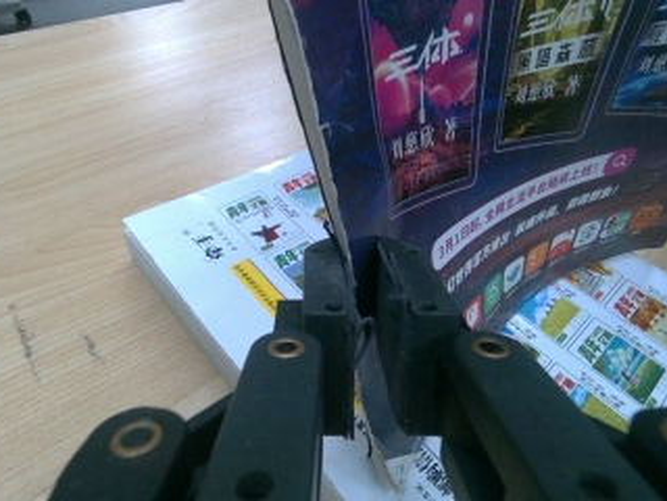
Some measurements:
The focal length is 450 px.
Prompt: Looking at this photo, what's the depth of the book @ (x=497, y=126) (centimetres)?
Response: 12.8 centimetres

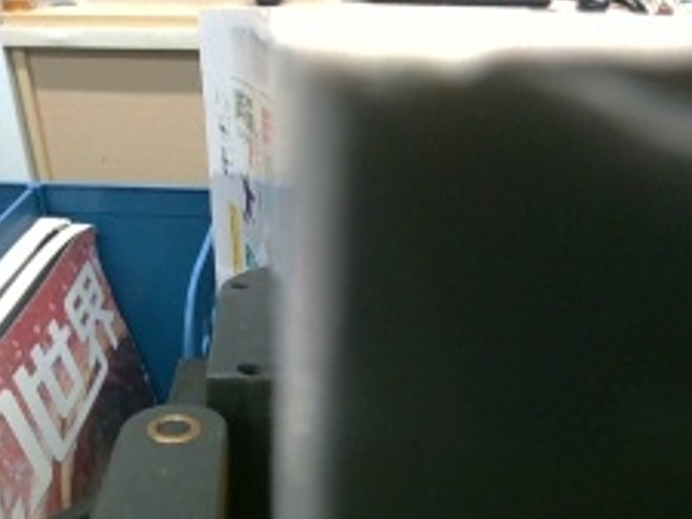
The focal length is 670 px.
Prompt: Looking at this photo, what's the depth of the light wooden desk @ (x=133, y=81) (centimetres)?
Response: 136.2 centimetres

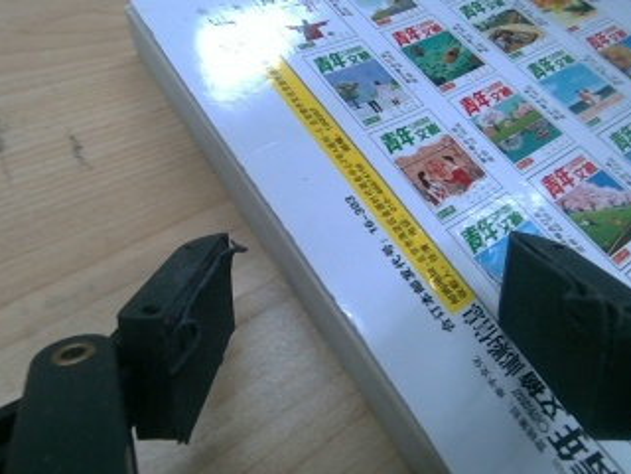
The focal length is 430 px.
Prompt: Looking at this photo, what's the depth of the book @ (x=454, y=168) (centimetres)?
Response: 12.5 centimetres

